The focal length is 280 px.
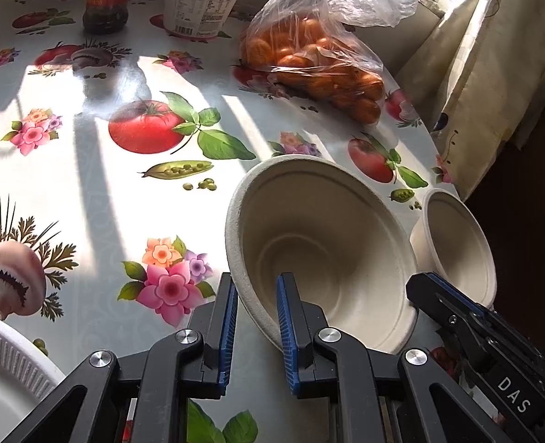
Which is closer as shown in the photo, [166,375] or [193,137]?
[166,375]

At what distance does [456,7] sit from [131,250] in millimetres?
753

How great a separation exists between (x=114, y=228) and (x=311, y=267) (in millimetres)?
134

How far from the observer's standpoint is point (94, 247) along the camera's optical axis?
6.00 inches

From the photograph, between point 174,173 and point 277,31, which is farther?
point 277,31

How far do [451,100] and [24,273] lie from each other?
2.040 ft

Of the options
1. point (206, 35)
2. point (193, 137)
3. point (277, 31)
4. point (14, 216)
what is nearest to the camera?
point (14, 216)

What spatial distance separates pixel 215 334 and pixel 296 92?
0.326m

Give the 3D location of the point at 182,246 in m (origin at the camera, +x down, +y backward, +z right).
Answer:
(0.017, -0.178, -0.058)

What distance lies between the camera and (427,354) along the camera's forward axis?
0.221 ft

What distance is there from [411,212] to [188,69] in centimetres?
30.2

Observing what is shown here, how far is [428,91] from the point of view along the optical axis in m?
0.565

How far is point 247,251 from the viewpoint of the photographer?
155 millimetres

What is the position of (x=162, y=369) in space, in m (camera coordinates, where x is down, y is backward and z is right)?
(0.040, -0.064, -0.028)

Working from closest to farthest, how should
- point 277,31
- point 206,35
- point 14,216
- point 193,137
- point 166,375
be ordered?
point 166,375 → point 14,216 → point 193,137 → point 277,31 → point 206,35

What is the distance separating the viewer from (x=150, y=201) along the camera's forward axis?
0.604 feet

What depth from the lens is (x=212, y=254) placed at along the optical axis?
0.185 meters

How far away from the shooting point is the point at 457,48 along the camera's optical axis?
455mm

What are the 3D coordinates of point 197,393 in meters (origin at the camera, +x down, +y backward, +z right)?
(0.049, -0.067, -0.020)

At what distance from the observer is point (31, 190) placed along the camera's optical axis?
0.146m

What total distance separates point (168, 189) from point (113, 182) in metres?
0.042

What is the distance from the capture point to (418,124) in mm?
374

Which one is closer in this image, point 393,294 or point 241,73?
point 393,294
